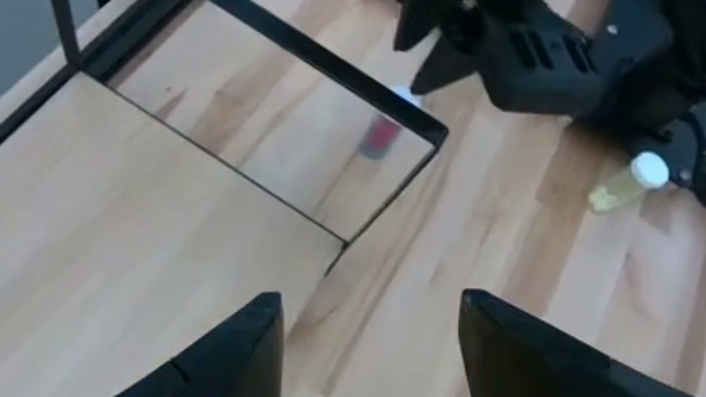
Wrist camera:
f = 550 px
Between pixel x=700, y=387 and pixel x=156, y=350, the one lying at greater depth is pixel x=700, y=387.
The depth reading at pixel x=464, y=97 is 47.2 centimeters.
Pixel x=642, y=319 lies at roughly 43.3 centimeters from the camera.
